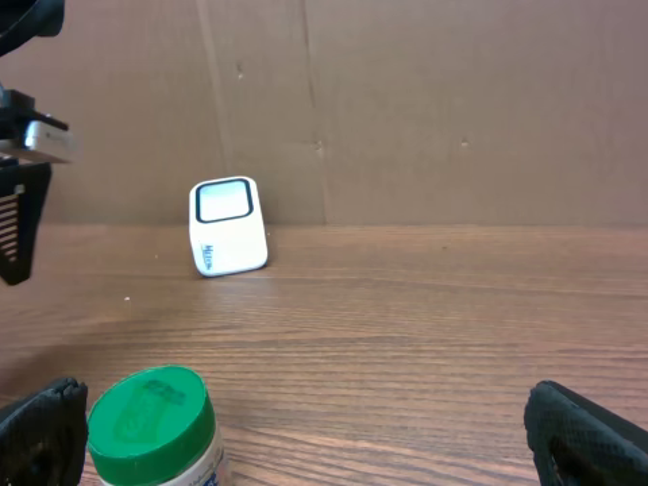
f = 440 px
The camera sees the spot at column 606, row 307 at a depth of 41 centimeters.
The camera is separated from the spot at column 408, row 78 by 54 centimeters.
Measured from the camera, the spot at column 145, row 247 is 64 centimeters away.
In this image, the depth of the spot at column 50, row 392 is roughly 8 centimeters.
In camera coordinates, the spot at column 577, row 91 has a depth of 51 centimeters.
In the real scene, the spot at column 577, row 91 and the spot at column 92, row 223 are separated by 76 centimeters, point to point.
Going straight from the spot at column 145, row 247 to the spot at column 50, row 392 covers 60 centimeters.
